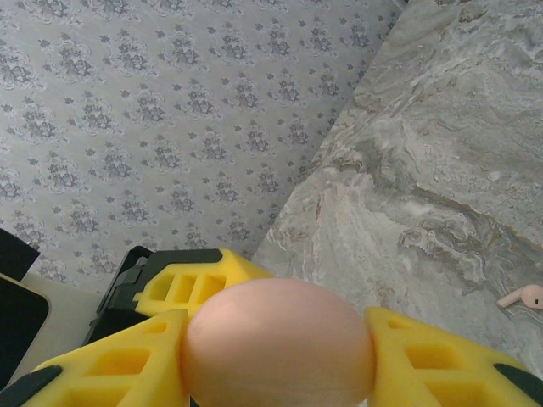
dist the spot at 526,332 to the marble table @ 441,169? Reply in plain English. The straight-line distance between the spot at 526,332 and the marble table @ 441,169 is 18.5 centimetres.
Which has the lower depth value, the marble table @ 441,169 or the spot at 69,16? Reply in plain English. Checking the marble table @ 441,169 against the spot at 69,16, the one with less depth is the marble table @ 441,169.
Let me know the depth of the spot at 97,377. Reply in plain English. Judging by eye, the spot at 97,377 is 6.0 centimetres from the camera.
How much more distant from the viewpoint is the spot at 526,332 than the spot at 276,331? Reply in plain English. Behind the spot at 276,331, at a greater camera distance, sits the spot at 526,332, by 16.0 centimetres.
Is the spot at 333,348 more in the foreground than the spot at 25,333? Yes
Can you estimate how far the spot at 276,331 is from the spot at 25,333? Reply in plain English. From the spot at 25,333 to the spot at 276,331 it is 10.7 centimetres.
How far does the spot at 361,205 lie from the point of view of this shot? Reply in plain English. The spot at 361,205 has a depth from the camera of 44.6 centimetres.
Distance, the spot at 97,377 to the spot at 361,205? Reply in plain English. The distance separating the spot at 97,377 and the spot at 361,205 is roughly 41.6 centimetres.
